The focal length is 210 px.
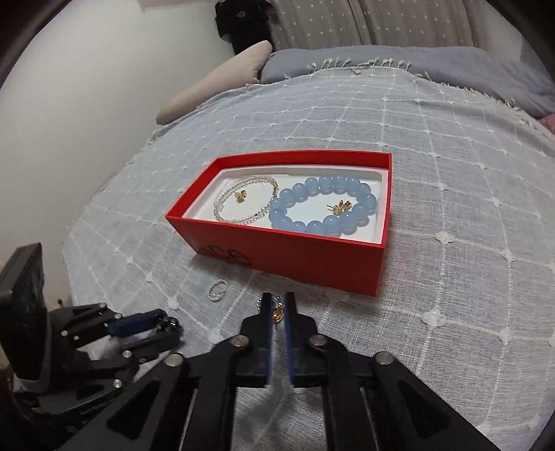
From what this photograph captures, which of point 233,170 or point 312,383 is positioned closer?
point 312,383

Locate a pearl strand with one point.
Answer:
[243,201]

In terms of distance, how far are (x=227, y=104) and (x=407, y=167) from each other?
66.7cm

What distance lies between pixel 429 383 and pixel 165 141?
85.0cm

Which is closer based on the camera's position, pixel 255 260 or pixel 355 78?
pixel 255 260

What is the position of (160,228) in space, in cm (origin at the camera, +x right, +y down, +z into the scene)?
(-16.8, -2.3, 27.3)

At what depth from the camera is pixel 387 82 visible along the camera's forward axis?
0.408 m

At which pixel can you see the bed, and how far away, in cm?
[451, 194], 15.7 cm

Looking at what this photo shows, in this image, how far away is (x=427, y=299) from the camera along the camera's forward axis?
117 mm

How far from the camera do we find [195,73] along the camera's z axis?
1.280 metres

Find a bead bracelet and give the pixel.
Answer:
(323,205)

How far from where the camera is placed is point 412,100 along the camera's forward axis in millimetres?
296

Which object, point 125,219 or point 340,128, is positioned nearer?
point 340,128

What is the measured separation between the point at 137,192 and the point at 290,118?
38.3cm

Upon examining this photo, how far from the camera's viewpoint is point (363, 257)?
0.345 feet

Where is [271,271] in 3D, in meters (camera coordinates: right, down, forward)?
(-0.005, 0.021, 0.170)

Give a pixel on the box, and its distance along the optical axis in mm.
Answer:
[298, 258], 134 mm

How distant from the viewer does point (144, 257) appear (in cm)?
25.1

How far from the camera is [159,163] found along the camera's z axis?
481mm

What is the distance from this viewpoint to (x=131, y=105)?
3.068 ft

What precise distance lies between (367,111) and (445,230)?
0.282 m
